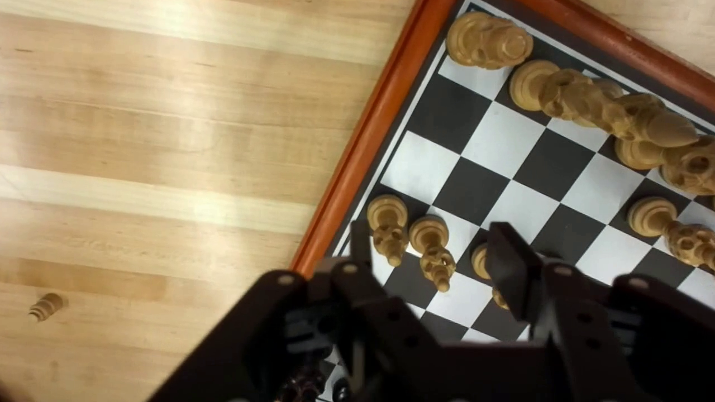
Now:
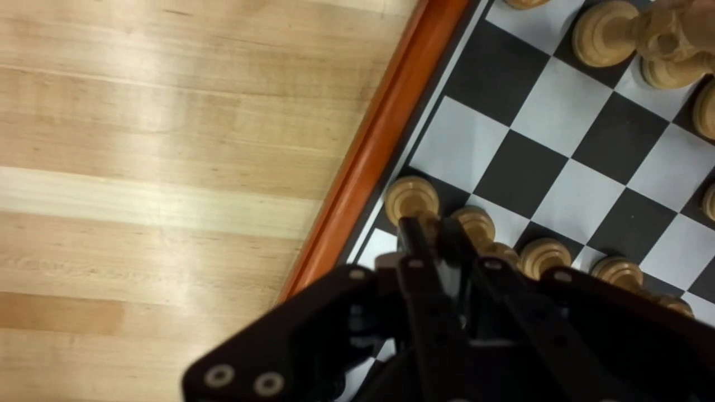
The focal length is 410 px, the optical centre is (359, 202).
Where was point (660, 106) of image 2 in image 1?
[587, 140]
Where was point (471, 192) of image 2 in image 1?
[431, 204]
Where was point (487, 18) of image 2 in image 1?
[439, 72]
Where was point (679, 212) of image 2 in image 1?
[607, 224]
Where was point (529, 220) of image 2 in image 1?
[479, 227]
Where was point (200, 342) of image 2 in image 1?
[224, 310]
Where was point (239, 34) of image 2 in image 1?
[251, 79]
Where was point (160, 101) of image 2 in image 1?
[193, 129]
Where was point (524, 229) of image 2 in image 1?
[475, 234]
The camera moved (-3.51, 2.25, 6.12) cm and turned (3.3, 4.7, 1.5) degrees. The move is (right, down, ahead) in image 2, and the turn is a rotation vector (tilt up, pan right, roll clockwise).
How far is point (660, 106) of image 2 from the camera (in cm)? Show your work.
Same point in image 1: (587, 140)
Lens distortion: small
Without the rotation = (587, 140) rotated by (-3.3, -4.7, -1.5) degrees = (542, 161)
Disparity in x = 542 − 660 = -118 px
Pixels from centre = 542 − 359 = 183 px
Depth = (focal length × move right − pixels from centre × move ahead) / disparity = (410 × (-3.51) − 183 × 6.12) / (-118) = (-1439.1 − 1119.96) / (-118) = -2559.06 / (-118) = 21.7 cm
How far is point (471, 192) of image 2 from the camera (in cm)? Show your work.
Same point in image 1: (431, 204)
Lens distortion: small
Without the rotation = (431, 204) rotated by (-3.3, -4.7, -1.5) degrees = (397, 226)
Disparity in x = 397 − 471 = -74 px
Pixels from centre = 397 − 359 = 38 px
Depth = (focal length × move right − pixels from centre × move ahead) / disparity = (410 × (-3.51) − 38 × 6.12) / (-74) = (-1439.1 − 232.56) / (-74) = -1671.66 / (-74) = 22.6 cm
